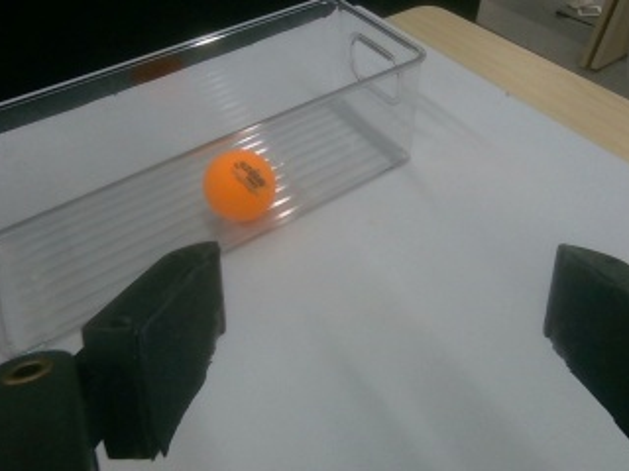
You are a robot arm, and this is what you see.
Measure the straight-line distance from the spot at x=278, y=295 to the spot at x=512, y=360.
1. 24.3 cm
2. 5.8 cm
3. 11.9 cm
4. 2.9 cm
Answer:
3. 11.9 cm
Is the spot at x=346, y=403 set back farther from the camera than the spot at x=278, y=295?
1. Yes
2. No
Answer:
2. No
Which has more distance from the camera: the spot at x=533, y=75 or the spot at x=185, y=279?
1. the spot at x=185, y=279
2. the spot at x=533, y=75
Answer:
2. the spot at x=533, y=75
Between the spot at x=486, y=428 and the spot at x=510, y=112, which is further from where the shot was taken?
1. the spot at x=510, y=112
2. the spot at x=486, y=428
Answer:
1. the spot at x=510, y=112
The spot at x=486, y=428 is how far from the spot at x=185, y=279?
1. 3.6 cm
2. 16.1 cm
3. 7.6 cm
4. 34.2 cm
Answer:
2. 16.1 cm
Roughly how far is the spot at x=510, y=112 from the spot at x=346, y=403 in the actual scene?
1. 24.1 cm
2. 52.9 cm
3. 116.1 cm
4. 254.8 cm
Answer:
1. 24.1 cm
